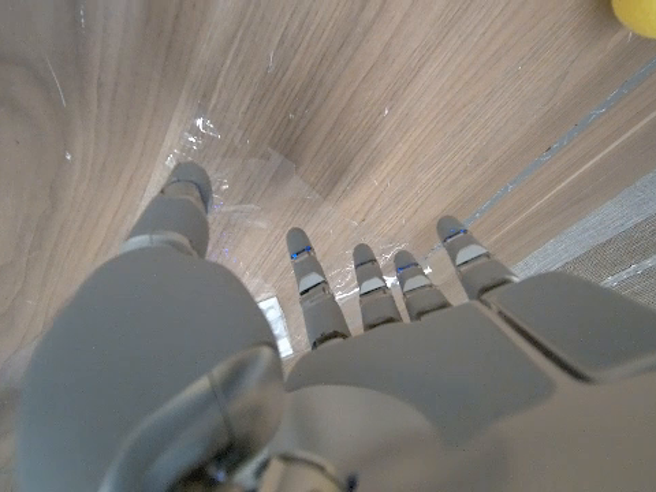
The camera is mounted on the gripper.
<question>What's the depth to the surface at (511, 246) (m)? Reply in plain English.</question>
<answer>From the viewpoint of this photo, the surface at (511, 246) is 0.500 m away.</answer>
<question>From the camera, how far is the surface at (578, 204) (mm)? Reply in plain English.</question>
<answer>The range from the camera to the surface at (578, 204) is 467 mm.</answer>
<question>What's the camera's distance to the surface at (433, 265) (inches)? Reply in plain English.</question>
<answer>The camera sees the surface at (433, 265) at a depth of 18.2 in.</answer>
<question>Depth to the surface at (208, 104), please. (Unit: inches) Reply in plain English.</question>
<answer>The surface at (208, 104) lies at roughly 7.2 in from the camera.</answer>
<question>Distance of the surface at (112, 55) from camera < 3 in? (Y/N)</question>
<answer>N</answer>
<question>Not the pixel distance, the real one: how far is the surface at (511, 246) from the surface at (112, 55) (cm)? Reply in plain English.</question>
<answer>The vector from the surface at (511, 246) to the surface at (112, 55) has a length of 54.1 cm.</answer>
